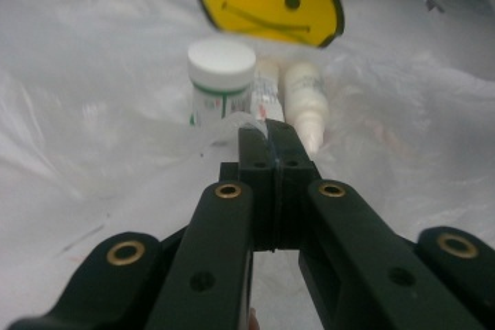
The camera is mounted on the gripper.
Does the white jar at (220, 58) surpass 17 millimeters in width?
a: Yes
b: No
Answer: a: Yes
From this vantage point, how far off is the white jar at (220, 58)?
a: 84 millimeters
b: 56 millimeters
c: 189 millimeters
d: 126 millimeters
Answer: c: 189 millimeters
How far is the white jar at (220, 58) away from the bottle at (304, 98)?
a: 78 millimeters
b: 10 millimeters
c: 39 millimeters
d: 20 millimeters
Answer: a: 78 millimeters
